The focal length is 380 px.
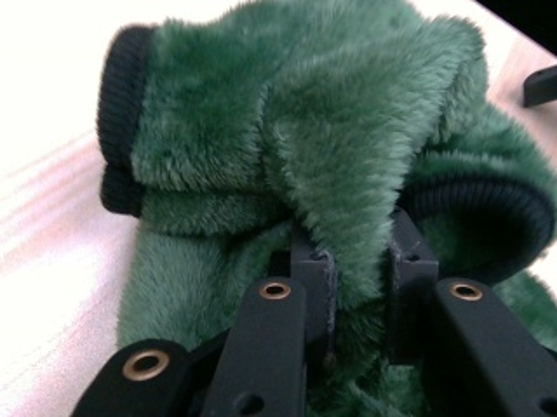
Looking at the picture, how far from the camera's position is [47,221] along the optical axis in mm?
131

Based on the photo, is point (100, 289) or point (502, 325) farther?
point (100, 289)

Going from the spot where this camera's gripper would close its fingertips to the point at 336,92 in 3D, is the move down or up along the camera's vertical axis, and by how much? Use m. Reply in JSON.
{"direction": "up", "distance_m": 0.031}

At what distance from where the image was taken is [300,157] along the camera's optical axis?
81 mm

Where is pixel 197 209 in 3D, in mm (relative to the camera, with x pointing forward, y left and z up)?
(94, 19, 0)

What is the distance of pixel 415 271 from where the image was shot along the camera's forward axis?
0.074 meters

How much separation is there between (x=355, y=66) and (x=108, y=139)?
0.056m

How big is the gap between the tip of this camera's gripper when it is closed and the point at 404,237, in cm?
3.1

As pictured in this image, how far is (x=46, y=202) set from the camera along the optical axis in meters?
0.134

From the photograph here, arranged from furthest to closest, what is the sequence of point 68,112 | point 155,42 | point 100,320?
point 68,112
point 100,320
point 155,42

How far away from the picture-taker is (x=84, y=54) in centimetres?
17.1

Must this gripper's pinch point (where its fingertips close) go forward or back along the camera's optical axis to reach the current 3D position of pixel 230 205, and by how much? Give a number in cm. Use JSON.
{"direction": "back", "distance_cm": 1.9}

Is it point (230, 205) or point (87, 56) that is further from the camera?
point (87, 56)

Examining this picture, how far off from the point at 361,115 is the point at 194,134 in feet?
0.120

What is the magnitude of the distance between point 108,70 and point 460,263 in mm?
96

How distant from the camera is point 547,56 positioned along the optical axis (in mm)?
294

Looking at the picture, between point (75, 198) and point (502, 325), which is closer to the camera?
point (502, 325)

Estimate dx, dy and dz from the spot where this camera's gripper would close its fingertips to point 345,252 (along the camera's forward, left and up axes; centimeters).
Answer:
(-3.2, 0.6, -0.2)

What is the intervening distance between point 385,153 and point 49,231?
0.366 feet

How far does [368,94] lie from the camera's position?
0.075 metres

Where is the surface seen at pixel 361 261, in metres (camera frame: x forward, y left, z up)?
(0.079, -0.018, -0.011)

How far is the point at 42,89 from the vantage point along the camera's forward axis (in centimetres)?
15.7

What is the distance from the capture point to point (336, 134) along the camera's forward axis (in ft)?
0.256

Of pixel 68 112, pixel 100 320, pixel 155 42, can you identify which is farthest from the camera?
pixel 68 112

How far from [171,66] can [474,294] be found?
7.9cm

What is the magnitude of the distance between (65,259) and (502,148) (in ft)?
0.430

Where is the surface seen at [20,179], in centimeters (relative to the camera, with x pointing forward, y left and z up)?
(13.6, 8.7, 1.0)
